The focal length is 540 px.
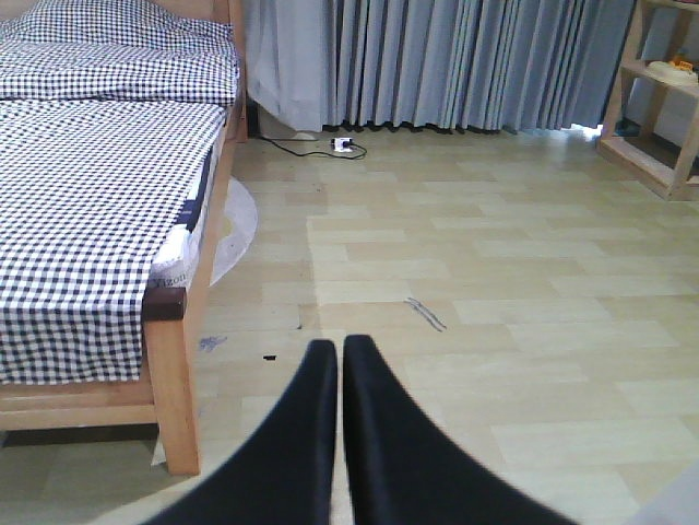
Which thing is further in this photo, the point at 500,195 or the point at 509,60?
the point at 509,60

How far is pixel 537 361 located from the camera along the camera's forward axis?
1527mm

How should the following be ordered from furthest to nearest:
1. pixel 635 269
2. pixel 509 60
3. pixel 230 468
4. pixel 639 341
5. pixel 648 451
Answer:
pixel 509 60, pixel 635 269, pixel 639 341, pixel 648 451, pixel 230 468

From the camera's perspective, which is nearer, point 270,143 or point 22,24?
point 22,24

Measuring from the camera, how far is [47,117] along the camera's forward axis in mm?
1588

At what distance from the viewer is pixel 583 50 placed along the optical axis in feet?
10.151

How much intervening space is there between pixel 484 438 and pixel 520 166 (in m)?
1.877

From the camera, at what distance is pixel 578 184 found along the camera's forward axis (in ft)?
8.749

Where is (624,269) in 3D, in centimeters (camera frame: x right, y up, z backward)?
(104.5, -10.6, -198.9)

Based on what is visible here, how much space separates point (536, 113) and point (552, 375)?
7.128 ft

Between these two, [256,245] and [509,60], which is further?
[509,60]

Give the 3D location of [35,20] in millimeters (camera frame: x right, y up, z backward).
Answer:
(-1216, 888, -2197)

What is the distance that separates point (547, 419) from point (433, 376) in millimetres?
293

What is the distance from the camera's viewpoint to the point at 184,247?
1039mm

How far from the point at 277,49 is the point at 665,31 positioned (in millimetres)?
1976

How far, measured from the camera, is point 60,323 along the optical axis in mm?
912

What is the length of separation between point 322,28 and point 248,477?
9.657 feet

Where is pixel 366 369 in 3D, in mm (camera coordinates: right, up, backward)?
(5, -24, -101)

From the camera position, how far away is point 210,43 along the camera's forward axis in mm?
2449

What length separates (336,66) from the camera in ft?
9.795

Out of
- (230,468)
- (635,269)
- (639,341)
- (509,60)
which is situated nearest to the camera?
(230,468)

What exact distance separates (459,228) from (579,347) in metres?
0.739

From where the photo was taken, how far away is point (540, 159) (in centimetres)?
293.8
